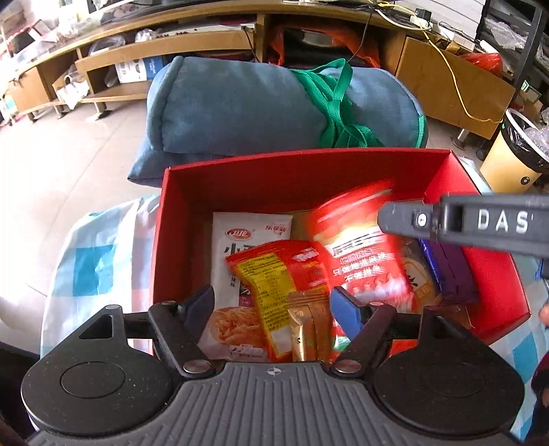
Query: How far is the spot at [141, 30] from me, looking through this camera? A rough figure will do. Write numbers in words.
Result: fifty-four centimetres
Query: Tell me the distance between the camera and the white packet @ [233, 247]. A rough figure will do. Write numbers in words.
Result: twenty-one centimetres
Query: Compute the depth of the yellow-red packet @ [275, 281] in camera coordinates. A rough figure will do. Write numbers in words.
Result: eighteen centimetres
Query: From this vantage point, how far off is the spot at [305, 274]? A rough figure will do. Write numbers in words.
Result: eighteen centimetres
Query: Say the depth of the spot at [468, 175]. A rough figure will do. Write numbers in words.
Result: twenty centimetres
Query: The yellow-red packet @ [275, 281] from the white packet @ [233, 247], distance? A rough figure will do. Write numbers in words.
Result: five centimetres
